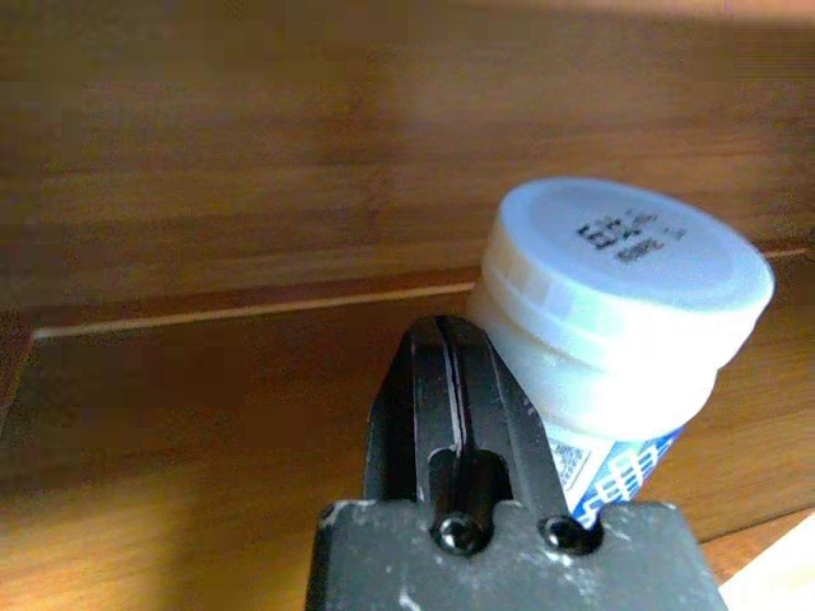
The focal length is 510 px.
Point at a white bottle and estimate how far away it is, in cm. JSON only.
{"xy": [615, 298], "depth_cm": 7.7}
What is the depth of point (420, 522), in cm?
5.8
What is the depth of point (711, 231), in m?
0.099
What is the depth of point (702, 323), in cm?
7.5
